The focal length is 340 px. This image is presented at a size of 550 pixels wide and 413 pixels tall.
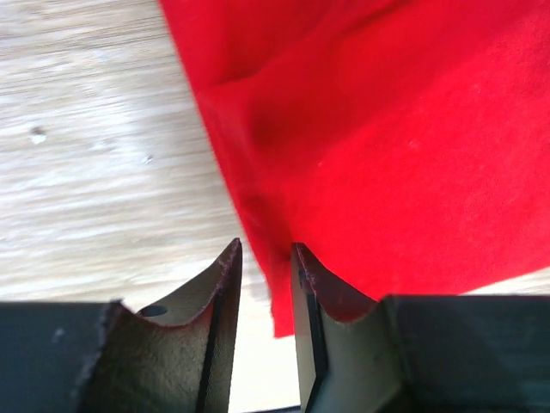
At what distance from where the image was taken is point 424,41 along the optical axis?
0.13 meters

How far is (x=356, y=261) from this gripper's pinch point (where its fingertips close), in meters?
0.05

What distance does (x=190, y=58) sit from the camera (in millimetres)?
130

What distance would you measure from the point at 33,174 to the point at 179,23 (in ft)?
0.31

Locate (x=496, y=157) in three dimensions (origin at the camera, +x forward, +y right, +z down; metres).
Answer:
(0.150, 0.099, -0.023)

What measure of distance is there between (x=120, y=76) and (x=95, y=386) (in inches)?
5.22

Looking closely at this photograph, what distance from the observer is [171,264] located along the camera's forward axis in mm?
177

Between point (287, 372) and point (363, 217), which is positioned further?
point (287, 372)

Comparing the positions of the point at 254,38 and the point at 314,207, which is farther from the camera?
the point at 314,207

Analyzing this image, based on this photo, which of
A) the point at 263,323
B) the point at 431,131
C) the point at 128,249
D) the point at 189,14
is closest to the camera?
the point at 189,14

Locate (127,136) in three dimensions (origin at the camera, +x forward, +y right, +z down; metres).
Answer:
(0.145, -0.064, -0.031)

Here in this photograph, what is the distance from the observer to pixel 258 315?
7.74 inches

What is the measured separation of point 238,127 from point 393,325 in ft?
0.37

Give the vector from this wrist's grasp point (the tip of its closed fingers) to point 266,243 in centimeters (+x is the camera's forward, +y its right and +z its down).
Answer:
(1.6, -0.1, -0.1)

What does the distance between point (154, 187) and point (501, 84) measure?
0.16 metres

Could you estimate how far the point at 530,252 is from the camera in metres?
0.17

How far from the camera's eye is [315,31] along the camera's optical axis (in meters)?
0.13

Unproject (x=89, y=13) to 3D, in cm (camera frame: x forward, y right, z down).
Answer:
(12.3, -6.9, -7.2)

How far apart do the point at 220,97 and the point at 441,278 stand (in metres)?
0.14

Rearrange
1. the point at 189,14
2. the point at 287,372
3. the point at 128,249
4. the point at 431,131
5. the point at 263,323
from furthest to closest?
the point at 287,372, the point at 263,323, the point at 128,249, the point at 431,131, the point at 189,14

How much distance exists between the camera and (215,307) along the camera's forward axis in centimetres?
7.9

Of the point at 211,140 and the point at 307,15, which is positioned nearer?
the point at 307,15

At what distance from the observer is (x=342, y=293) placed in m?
0.09

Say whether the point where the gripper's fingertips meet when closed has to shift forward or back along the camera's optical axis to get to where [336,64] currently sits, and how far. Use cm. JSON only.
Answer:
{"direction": "back", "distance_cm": 2.0}

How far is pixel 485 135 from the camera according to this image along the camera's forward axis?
0.15 meters

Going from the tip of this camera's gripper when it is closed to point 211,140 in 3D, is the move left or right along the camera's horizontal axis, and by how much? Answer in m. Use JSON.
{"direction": "left", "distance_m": 0.024}

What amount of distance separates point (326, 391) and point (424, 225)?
0.12 metres
